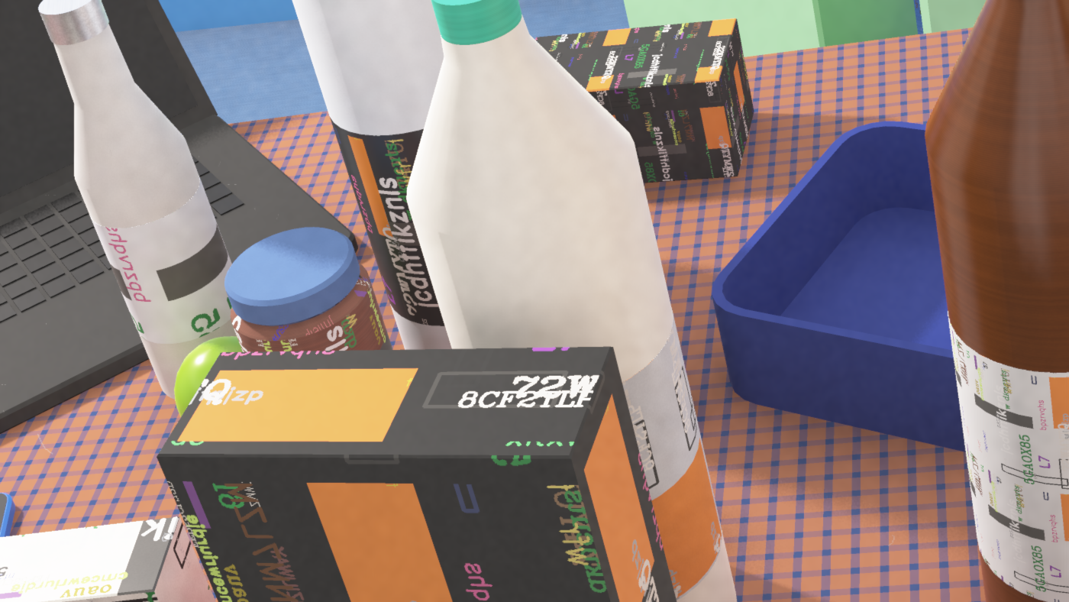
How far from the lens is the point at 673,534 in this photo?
0.809m

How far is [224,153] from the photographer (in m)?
1.294

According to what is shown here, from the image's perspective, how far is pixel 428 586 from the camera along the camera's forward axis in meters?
0.709

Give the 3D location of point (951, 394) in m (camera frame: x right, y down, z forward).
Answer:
(0.188, 0.042, 0.904)

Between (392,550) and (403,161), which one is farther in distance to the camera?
(403,161)

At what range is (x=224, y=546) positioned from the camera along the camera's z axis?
725 millimetres

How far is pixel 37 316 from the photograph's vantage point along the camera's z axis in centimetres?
117.9

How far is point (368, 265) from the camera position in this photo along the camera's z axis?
1167 millimetres

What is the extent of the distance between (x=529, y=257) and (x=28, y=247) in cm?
61.2

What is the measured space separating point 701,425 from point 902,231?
0.176 metres

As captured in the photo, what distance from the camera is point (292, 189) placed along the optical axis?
123.5 cm

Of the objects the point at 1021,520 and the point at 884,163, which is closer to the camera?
the point at 1021,520

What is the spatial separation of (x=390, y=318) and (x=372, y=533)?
423 mm

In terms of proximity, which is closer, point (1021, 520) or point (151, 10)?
point (1021, 520)

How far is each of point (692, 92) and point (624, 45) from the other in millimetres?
70

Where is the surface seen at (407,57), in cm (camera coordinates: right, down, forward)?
(-5.9, -11.4, 93.8)

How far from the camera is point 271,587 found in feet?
2.400
